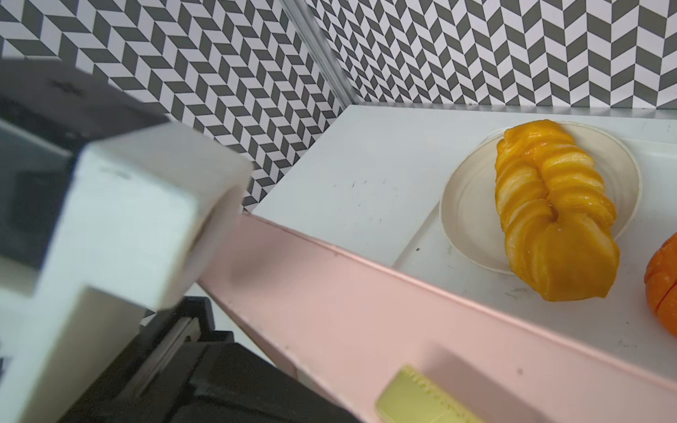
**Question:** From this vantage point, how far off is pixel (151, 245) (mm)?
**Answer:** 69 millimetres

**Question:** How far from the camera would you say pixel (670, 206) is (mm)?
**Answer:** 258 millimetres

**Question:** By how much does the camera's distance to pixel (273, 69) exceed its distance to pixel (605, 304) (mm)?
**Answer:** 430 millimetres

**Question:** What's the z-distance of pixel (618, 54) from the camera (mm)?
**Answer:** 320 millimetres

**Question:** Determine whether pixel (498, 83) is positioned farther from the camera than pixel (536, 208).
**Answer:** yes

